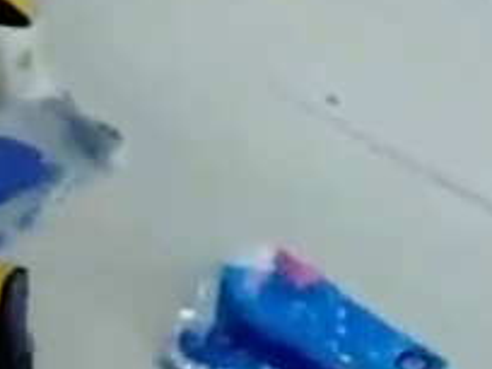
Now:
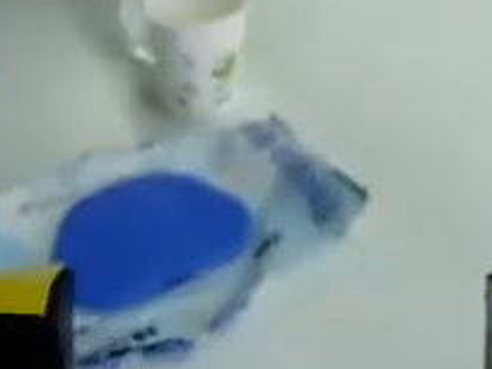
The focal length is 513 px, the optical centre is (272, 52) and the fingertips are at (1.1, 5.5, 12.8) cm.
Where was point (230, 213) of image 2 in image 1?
[30, 157]
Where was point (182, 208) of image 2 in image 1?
out of view
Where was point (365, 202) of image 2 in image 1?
[120, 142]
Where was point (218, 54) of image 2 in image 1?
[18, 51]
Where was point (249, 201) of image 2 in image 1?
[43, 148]
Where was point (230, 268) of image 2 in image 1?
[29, 192]
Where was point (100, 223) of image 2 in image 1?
out of view
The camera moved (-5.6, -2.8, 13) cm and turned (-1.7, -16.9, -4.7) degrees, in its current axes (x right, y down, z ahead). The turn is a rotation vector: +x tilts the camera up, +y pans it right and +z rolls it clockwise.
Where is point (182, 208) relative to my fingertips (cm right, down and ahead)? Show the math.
Match in image 1: out of view, so can't triangulate
Depth by eye ≈ 26.4 cm
Right of the camera ≈ -4.8 cm
Down from the camera ≈ 8.4 cm
Offset = (right, down, depth) − fingertips = (-4.8, 8.4, 26.4) − (1.1, 5.5, 12.8) = (-5.9, 2.9, 13.6) cm
Is that point where the fingertips would close? no
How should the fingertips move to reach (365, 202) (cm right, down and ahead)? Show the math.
Match in image 1: (120, 142)
Lens distortion: too large to triangulate
Depth by eye ≈ 25.6 cm
Right of the camera ≈ 4.9 cm
Down from the camera ≈ 7.8 cm
Offset = (right, down, depth) − fingertips = (4.9, 7.8, 25.6) − (1.1, 5.5, 12.8) = (3.8, 2.3, 12.8) cm
Is that point where the fingertips would close? no
